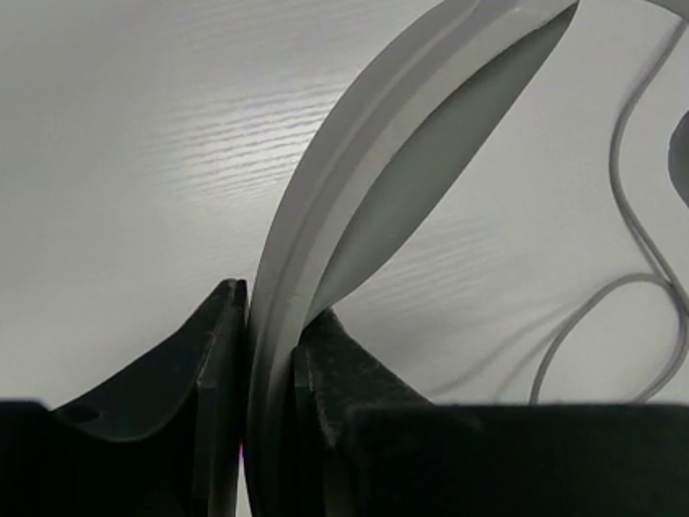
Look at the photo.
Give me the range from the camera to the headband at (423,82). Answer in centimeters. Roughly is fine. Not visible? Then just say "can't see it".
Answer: 11
